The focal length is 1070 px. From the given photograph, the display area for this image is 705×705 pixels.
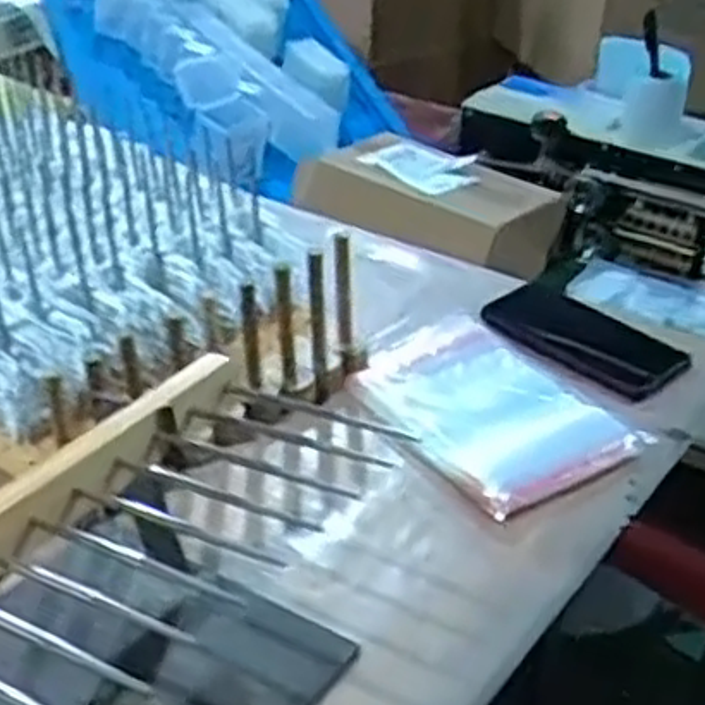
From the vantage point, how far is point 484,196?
1.12m

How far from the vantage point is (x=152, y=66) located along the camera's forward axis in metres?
1.58

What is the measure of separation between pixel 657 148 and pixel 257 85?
52.4cm

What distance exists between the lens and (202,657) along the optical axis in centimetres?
59.9

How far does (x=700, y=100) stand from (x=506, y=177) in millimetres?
1743

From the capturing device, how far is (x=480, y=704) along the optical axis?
22.69 inches

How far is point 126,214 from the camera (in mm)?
838

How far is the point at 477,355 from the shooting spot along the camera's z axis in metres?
0.85

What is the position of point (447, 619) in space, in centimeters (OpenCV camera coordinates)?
(5.7, 16.0, 62.9)

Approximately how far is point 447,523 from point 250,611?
146 mm

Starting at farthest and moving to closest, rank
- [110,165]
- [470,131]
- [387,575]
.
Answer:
1. [470,131]
2. [110,165]
3. [387,575]

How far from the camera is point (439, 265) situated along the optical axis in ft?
3.22

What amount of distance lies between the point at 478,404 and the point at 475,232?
38.5 centimetres

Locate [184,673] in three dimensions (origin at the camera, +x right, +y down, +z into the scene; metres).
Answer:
(-0.093, 0.177, 0.589)

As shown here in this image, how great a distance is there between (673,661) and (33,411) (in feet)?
3.30

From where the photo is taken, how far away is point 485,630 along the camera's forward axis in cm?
61.8

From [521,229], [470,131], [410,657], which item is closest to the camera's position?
[410,657]

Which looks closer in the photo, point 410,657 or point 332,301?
point 410,657

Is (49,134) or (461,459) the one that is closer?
(461,459)

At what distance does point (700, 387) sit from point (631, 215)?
0.37 meters

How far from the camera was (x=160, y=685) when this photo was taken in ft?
1.91

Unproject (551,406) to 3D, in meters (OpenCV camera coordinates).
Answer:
(0.148, 0.040, 0.791)

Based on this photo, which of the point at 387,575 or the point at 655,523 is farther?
the point at 655,523
